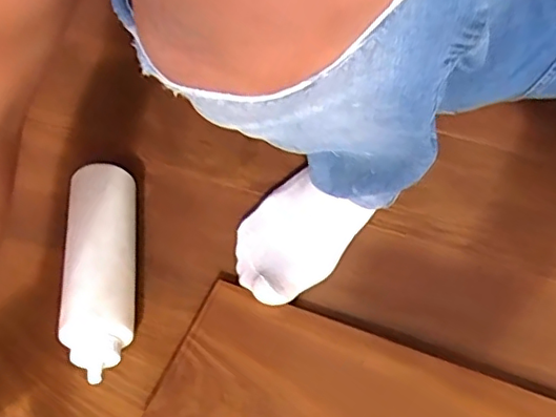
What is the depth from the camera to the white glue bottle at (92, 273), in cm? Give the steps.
Edge pixels: (107, 162), (90, 385)
Physical size across the view ≈ 20.7 cm
Size in pixels = √((107 − 90)² + (385 − 162)²) = 224 px
Focal length ≈ 620 px
Distance = focal length × physical size ÷ size in pixels = 620 × 20.7 ÷ 224 = 57.3 cm
